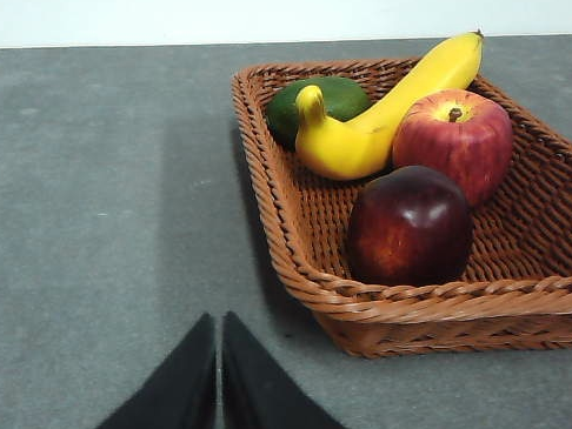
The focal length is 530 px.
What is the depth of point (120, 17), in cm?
67.4
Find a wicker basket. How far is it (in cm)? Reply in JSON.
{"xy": [445, 306], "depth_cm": 21.0}
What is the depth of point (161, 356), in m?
0.26
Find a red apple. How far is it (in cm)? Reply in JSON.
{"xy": [454, 142], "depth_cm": 31.2}
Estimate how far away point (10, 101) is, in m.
0.54
